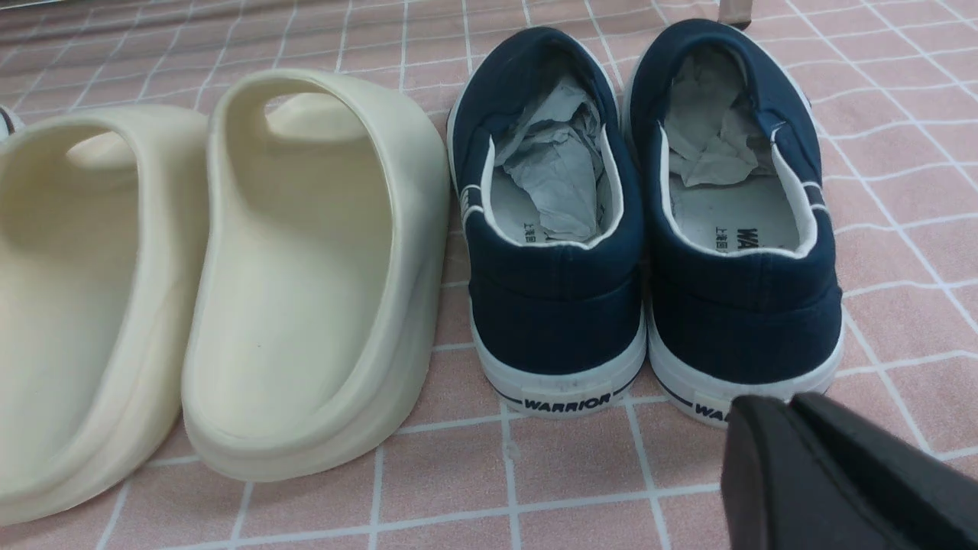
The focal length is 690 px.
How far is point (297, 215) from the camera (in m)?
0.352
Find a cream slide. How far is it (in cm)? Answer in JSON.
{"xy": [314, 331], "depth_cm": 29.2}
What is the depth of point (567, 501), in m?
0.242
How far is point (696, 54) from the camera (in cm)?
29.6
